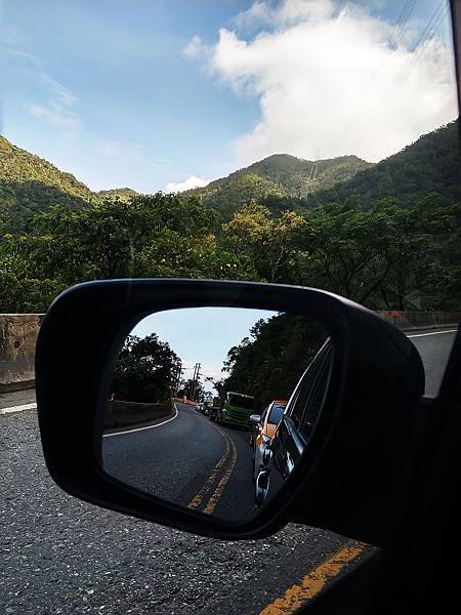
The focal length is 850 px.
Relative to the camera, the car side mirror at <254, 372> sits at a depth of 0.536 m.
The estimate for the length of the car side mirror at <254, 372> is 0.241 m.
